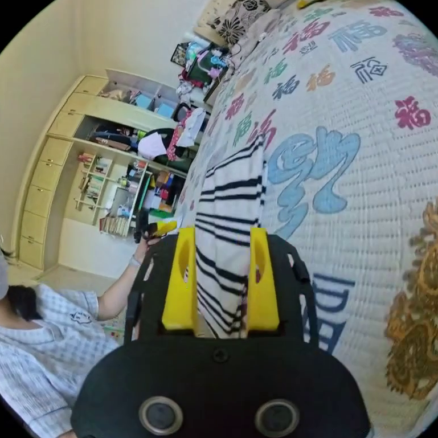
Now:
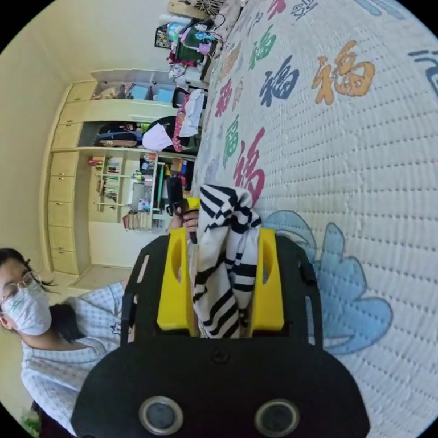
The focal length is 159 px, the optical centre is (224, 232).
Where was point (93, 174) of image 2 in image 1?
[79, 169]
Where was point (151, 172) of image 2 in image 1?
[137, 179]
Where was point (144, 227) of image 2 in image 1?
[120, 233]
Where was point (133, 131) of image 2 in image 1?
[129, 136]
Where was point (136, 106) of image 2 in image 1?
[137, 113]
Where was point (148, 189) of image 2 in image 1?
[131, 195]
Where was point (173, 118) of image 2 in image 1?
[171, 130]
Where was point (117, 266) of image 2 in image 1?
[83, 271]
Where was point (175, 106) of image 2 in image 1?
[175, 119]
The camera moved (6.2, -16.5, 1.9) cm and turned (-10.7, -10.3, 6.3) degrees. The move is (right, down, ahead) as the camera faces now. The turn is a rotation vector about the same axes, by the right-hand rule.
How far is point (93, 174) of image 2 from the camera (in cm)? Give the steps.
Match in image 1: (79, 169)
Lens distortion: too large to triangulate
Depth by eye: about 201.2 cm
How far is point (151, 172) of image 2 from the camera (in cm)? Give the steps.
Match in image 1: (137, 179)
Lens distortion: too large to triangulate
Depth by eye: about 201.9 cm
